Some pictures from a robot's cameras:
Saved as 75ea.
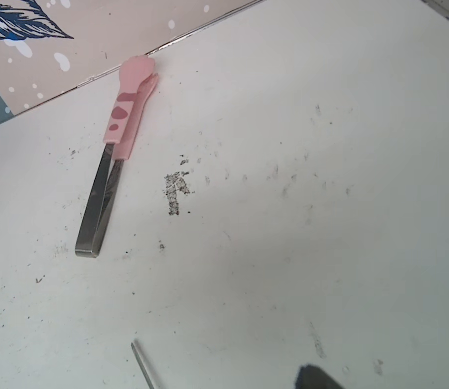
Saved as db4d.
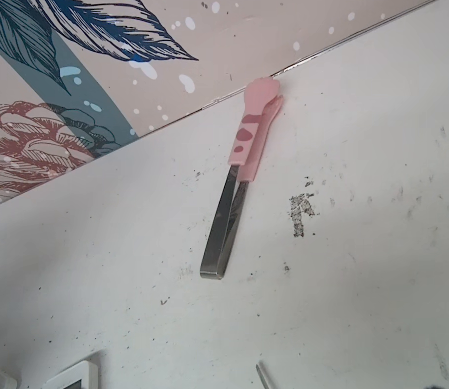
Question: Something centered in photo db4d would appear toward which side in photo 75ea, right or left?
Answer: left

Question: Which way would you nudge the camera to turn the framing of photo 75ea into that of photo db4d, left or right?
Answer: left

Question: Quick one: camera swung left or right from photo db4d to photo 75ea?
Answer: right

